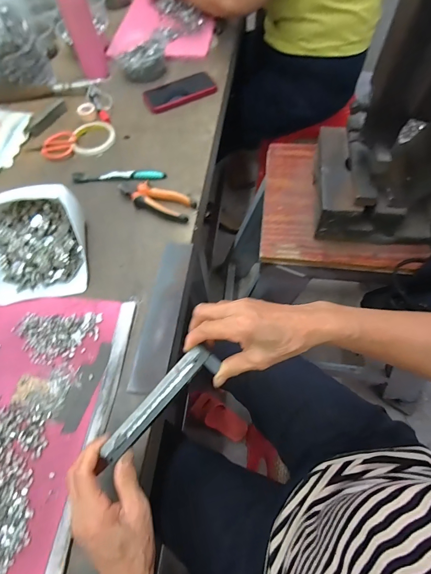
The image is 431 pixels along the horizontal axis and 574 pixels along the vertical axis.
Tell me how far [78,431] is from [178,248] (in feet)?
1.00

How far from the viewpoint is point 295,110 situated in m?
1.00

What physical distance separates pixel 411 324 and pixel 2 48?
3.035 feet

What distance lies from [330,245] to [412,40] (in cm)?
29.2

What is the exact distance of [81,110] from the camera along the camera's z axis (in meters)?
0.70

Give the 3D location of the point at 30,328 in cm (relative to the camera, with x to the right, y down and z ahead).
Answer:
(-27.7, 6.1, 47.6)

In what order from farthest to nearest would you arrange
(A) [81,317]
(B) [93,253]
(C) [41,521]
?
(B) [93,253]
(A) [81,317]
(C) [41,521]

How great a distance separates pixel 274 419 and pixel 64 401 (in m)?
0.33

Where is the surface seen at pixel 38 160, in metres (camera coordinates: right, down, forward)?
(-0.371, -0.264, 0.665)

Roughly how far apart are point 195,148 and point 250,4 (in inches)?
17.40

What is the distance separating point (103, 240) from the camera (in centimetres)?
55.4

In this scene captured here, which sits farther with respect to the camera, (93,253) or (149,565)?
(93,253)

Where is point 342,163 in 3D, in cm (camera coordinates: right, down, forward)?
(22.1, -21.5, 55.3)

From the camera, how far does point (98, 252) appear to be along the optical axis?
0.54 metres

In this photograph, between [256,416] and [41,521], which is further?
[256,416]

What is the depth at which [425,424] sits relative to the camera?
1005 millimetres

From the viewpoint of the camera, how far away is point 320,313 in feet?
1.06

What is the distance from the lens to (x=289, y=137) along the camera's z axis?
1.06m

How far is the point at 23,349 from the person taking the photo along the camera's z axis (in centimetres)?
46.3

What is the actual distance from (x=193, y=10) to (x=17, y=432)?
109.1 centimetres

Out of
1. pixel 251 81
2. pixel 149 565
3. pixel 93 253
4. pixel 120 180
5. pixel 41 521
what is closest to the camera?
pixel 149 565

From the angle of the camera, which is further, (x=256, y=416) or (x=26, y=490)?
(x=256, y=416)

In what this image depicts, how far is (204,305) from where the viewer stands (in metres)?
0.34
